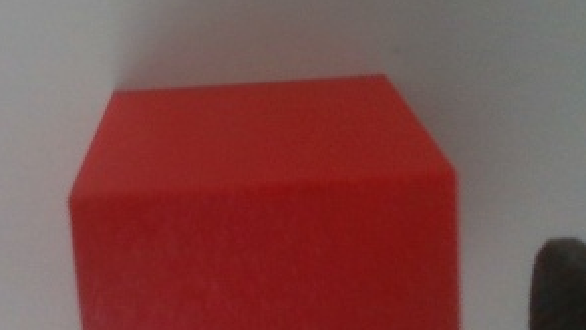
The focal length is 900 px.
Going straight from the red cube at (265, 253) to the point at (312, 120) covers 3.4 cm.
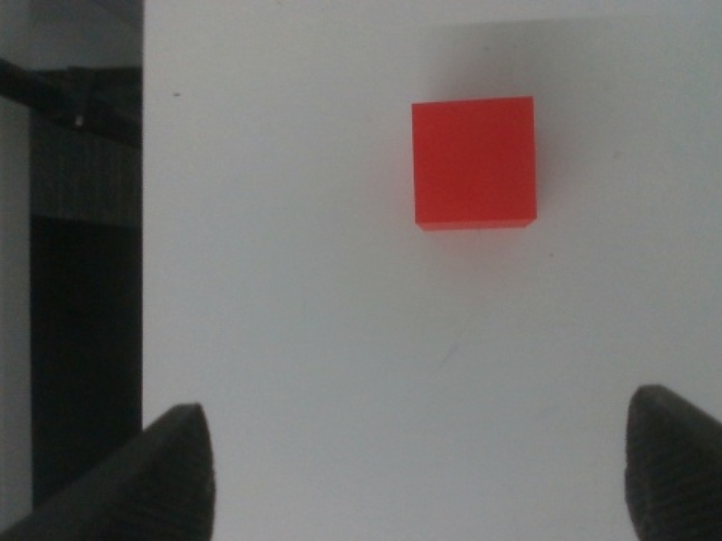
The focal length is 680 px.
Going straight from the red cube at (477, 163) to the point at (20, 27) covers 28.9 cm.
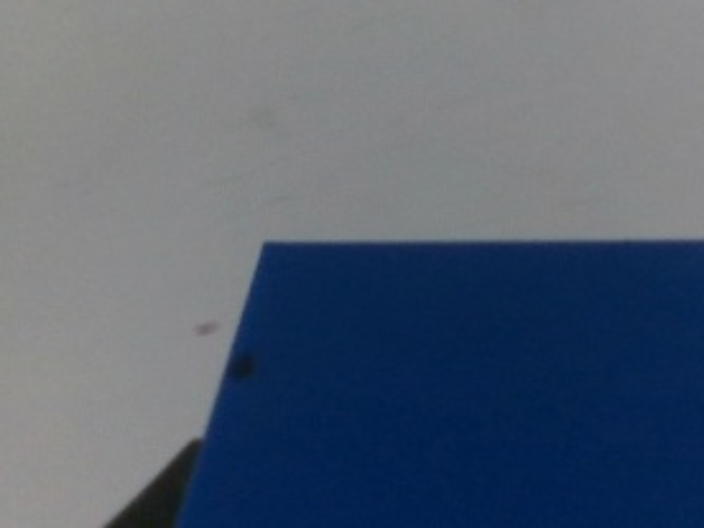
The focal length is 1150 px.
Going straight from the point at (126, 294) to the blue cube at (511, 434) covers 21.1 cm.
